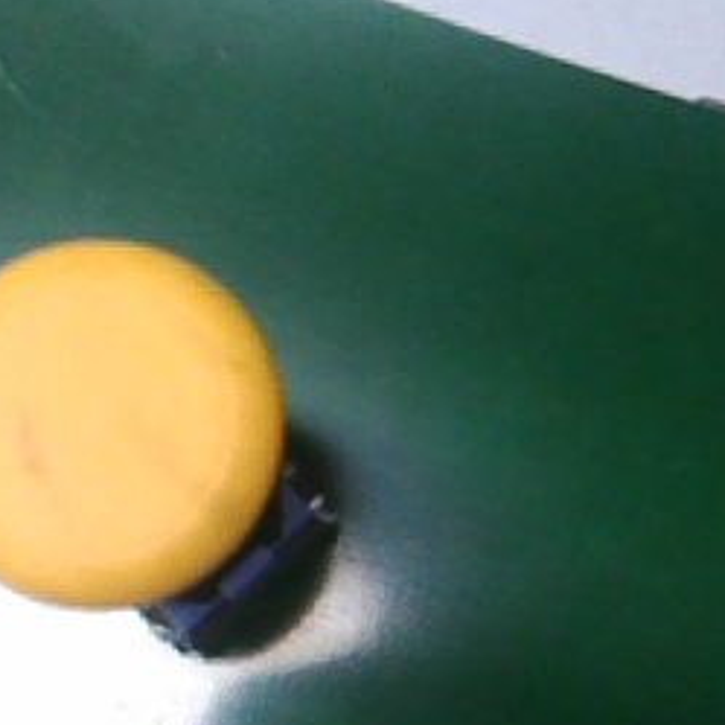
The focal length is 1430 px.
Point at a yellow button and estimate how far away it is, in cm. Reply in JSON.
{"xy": [97, 414], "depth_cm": 14.6}
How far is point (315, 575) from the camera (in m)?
0.217
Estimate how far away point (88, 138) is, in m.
0.229
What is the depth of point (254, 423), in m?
0.147
